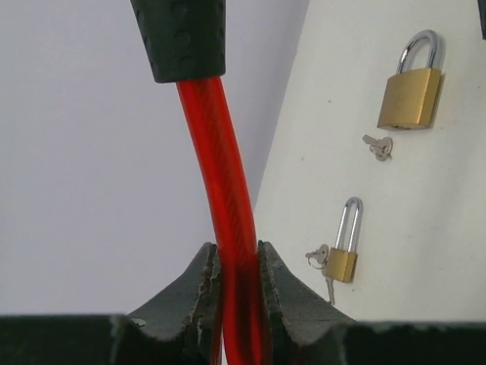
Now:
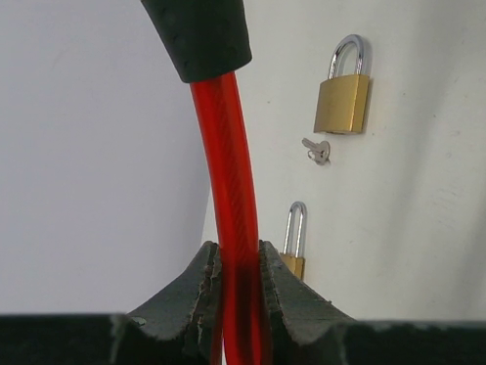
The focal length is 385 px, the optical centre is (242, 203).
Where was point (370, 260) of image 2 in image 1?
[429, 255]
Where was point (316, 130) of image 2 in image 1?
[380, 125]
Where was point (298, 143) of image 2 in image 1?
[359, 139]
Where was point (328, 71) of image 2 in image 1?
[397, 66]
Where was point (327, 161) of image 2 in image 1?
[388, 157]
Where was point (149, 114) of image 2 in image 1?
hidden
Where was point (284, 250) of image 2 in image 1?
[335, 246]
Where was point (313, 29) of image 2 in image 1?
[382, 28]
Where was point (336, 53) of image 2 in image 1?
[408, 48]
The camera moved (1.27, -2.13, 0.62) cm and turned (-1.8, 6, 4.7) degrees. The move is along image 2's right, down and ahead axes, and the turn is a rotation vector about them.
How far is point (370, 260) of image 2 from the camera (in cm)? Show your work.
In image 1: (429, 255)
Lens distortion: small
Corrected for the turn = (429, 255) rotated by (1.8, -6, -4.7) degrees = (384, 228)
Shift in y = 228 − 260 = -32 px
Pixels from centre = 228 − 203 = 25 px
Depth = (focal length × move down − pixels from centre × move ahead) ÷ shift = (385 × (-2.13) − 25 × 0.62) ÷ (-32) = (-820.05 − 15.5) ÷ (-32) = -835.55 ÷ (-32) = 26.1 cm
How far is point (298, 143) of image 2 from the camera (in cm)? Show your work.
In image 1: (359, 139)
Lens distortion: small
Corrected for the turn = (359, 139) rotated by (1.8, -6, -4.7) degrees = (311, 121)
Shift in y = 121 − 143 = -22 px
Pixels from centre = 121 − 203 = -82 px
Depth = (focal length × move down − pixels from centre × move ahead) ÷ shift = (385 × (-2.13) − (-82) × 0.62) ÷ (-22) = (-820.05 − (-50.84)) ÷ (-22) = -769.21 ÷ (-22) = 35.0 cm
